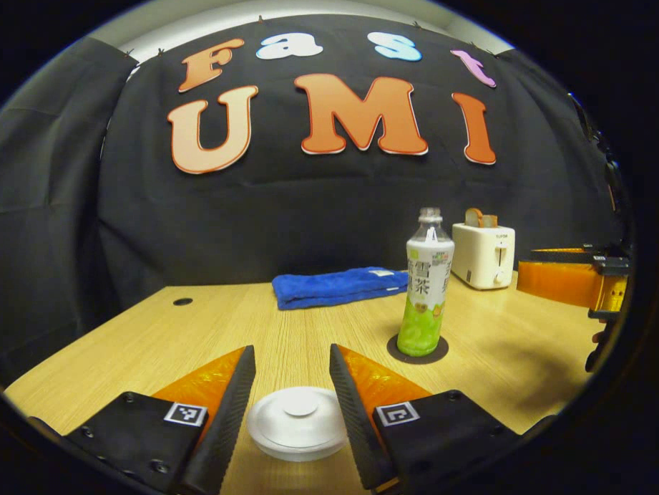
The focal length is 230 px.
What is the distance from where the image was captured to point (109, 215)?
521 millimetres

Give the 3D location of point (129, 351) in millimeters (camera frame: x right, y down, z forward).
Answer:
(-340, 211, 244)

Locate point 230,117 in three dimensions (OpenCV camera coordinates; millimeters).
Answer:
(-280, -458, 549)

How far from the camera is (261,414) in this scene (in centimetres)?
13.7

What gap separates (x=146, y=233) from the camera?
1.900 feet

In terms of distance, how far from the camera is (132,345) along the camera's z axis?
26.5 cm

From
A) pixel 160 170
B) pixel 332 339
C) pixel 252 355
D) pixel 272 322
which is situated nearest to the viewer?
pixel 252 355

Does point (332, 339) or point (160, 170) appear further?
point (160, 170)

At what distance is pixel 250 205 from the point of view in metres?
0.606

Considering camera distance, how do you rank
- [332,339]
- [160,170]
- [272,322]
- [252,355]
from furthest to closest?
1. [160,170]
2. [272,322]
3. [332,339]
4. [252,355]

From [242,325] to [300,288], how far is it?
16.4cm

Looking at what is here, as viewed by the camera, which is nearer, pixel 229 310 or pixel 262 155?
pixel 229 310

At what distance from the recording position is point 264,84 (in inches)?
20.86

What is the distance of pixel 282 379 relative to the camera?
10.07 inches

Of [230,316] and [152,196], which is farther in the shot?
[152,196]

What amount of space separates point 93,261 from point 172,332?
48.1 centimetres

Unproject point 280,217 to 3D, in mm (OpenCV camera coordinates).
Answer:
(-134, -96, 621)

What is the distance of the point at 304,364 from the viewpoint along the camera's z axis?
0.293 m

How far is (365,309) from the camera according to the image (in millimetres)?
474

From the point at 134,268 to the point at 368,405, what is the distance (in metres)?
0.875

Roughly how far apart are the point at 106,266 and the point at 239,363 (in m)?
0.837

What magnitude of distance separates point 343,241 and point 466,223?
1.206 feet

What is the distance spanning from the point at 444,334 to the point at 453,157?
1.800ft
